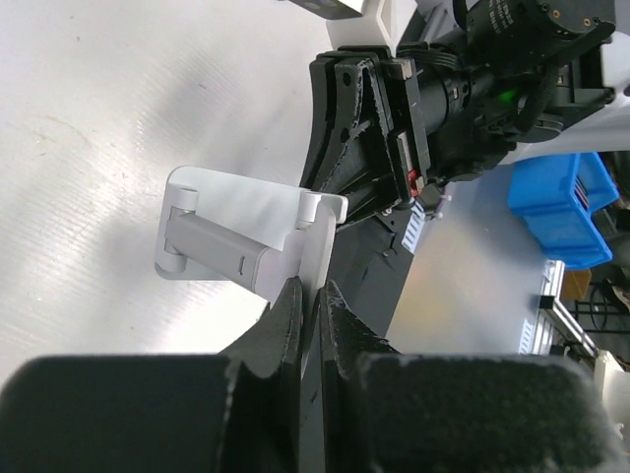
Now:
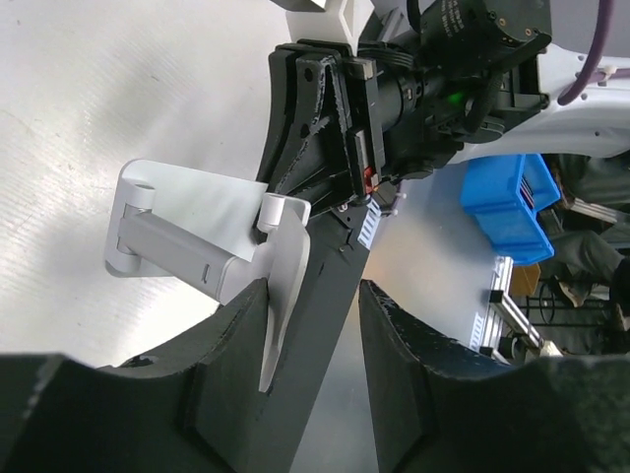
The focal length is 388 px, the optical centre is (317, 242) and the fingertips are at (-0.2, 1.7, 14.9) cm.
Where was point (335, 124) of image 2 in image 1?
[376, 127]
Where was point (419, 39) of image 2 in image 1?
[466, 38]
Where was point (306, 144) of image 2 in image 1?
[347, 148]
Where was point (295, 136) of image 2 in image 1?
[336, 141]
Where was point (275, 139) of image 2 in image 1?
[317, 145]
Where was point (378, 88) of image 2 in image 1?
[419, 88]
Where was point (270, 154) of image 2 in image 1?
[312, 160]
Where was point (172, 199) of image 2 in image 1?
[214, 199]
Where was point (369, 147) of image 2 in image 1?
[412, 149]
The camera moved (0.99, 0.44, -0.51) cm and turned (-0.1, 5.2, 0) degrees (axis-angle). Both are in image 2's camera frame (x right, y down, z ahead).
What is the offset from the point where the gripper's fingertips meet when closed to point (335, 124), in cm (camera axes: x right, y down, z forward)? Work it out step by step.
In image 1: (376, 127)
Lens distortion: small
Corrected for the turn = (376, 127) rotated by (0.1, -5.2, 0) degrees = (340, 127)
Disparity in x = 340 - 335 = 5 px, too small to triangulate
Depth ≈ 25.0 cm
Right of the camera = (x - centre x) · depth / focal length = (335 - 317) · 25.0 / 388 = 1.2 cm
Down from the camera = (y - centre y) · depth / focal length = (124 - 242) · 25.0 / 388 = -7.6 cm
Offset = (right, down, depth) - fingertips = (1.2, -7.6, 25.0) - (-0.2, 1.7, 14.9) = (1.4, -9.3, 10.1) cm
Between the fingers? no
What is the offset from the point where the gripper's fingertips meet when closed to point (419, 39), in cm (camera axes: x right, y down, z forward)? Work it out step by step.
In image 1: (466, 38)
Lens distortion: too large to triangulate
Depth ≈ 27.3 cm
Right of the camera ≈ 7.3 cm
Down from the camera ≈ -14.4 cm
Offset = (right, down, depth) - fingertips = (7.3, -14.4, 27.3) - (-0.2, 1.7, 14.9) = (7.5, -16.1, 12.4) cm
Between the fingers? no
